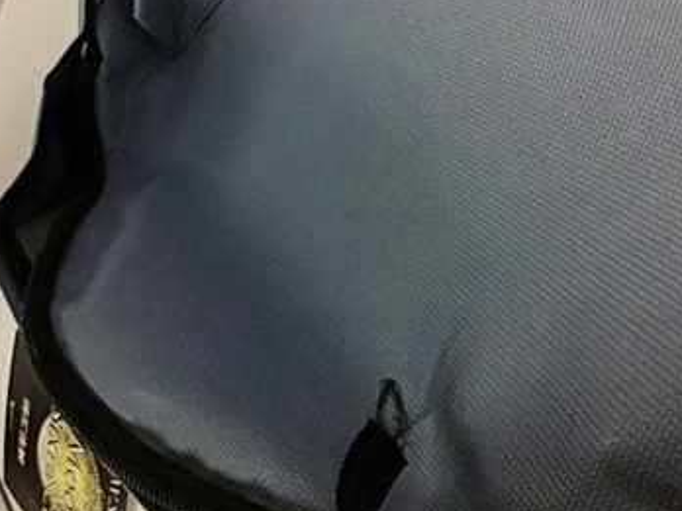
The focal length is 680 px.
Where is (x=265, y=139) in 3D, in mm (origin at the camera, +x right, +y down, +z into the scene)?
(-23, -35, 202)

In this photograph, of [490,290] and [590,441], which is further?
[490,290]

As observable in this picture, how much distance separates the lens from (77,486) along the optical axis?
31.9 centimetres

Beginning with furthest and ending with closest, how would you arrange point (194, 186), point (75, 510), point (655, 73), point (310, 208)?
point (75, 510) → point (194, 186) → point (310, 208) → point (655, 73)

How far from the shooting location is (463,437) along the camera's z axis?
14.6 centimetres

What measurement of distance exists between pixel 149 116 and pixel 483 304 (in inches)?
6.07

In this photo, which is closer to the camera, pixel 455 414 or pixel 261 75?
pixel 455 414

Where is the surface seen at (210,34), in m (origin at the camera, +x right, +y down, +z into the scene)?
(-0.046, -0.077, 0.225)

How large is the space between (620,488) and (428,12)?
12.1 centimetres

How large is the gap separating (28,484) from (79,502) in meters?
0.07

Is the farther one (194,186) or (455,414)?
(194,186)

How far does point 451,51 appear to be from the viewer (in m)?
0.16

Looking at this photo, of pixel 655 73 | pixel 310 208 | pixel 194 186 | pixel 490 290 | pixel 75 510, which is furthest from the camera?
pixel 75 510

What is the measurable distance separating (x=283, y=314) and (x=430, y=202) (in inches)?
1.99

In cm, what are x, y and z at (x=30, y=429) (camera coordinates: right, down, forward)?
(-18.5, 10.4, 36.5)

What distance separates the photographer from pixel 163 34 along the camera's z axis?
234 millimetres

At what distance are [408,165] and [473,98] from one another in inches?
0.93

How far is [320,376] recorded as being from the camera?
0.550 feet

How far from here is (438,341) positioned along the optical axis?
156 millimetres

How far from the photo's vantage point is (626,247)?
0.420ft

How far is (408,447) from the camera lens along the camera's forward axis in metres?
0.15

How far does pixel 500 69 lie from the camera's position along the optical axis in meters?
0.15

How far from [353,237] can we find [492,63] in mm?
57
